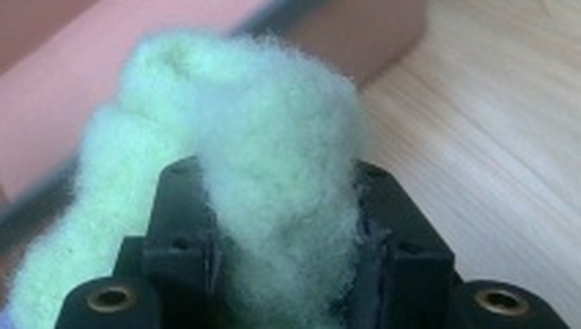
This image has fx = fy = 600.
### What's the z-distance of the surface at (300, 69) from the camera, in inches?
3.5 inches or so.

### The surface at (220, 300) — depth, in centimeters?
Depth: 8.3 centimeters.

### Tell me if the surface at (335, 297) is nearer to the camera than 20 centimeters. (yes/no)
Yes.

